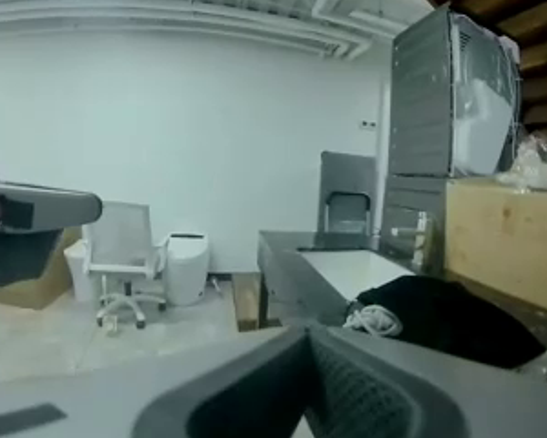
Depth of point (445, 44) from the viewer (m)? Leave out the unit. 0.962
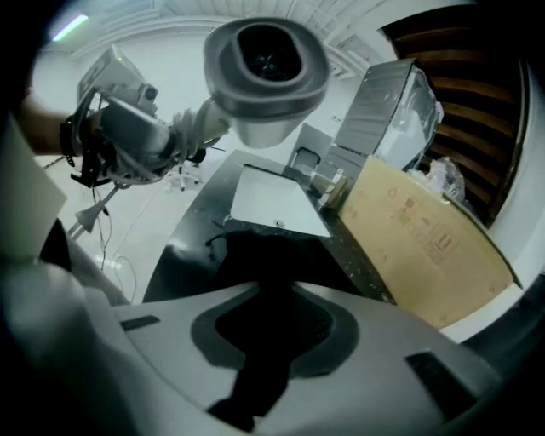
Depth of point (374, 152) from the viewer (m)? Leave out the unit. 0.624
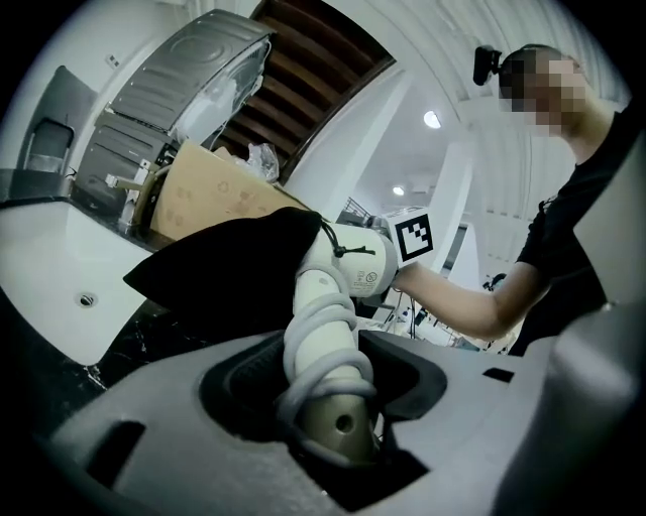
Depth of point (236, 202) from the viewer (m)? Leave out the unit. 0.368
